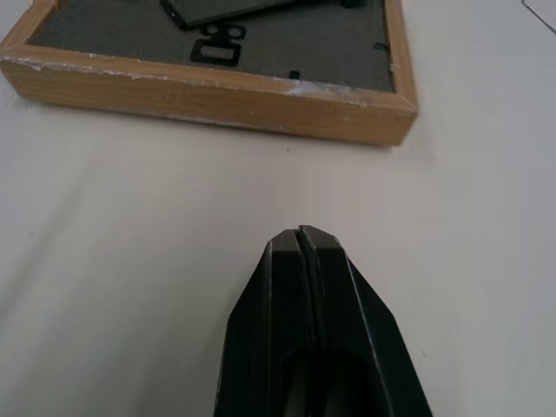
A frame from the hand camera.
Point x=297, y=265 appears at a camera distance of 72 mm.
Point x=251, y=112 lies at a distance from point x=297, y=265 of about 86 mm.
Point x=258, y=106 lies at a distance from point x=72, y=225 of about 83 mm.
Point x=351, y=140 is more remote from the camera than point x=297, y=237 by 64 mm.
Point x=251, y=112 has a depth from the camera of 140 mm.
